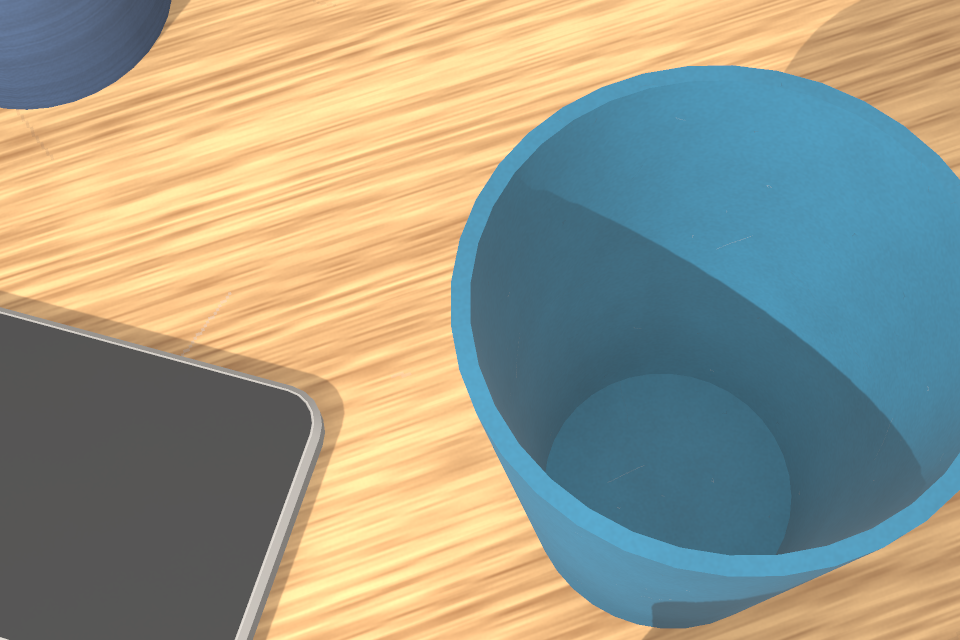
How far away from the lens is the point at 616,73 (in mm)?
337

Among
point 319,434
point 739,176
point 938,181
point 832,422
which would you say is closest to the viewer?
point 938,181

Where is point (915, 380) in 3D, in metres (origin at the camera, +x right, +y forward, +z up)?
(0.074, 0.225, -0.010)

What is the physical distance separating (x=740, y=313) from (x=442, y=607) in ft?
0.29

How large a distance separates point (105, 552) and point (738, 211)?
0.491 ft

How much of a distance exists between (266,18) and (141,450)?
12.4cm

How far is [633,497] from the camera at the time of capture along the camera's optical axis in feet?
0.94

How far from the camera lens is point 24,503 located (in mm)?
286

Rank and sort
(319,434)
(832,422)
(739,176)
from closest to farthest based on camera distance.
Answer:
(739,176)
(832,422)
(319,434)

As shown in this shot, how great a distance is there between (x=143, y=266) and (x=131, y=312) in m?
0.01

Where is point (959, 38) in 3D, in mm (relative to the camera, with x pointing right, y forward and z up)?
(123, 338, 72)

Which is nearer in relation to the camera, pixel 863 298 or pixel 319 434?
pixel 863 298

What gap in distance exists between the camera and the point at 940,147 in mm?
325

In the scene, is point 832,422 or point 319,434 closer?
point 832,422

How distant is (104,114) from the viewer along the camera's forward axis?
0.34 metres

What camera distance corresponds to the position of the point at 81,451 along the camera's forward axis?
29.0 centimetres

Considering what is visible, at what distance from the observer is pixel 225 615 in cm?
27.5

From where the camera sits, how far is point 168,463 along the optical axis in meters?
0.29

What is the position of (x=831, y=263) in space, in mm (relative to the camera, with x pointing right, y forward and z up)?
(64, 241, 10)

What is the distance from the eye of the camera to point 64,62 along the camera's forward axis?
0.32m

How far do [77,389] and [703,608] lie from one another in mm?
149

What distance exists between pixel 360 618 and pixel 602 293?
0.286ft
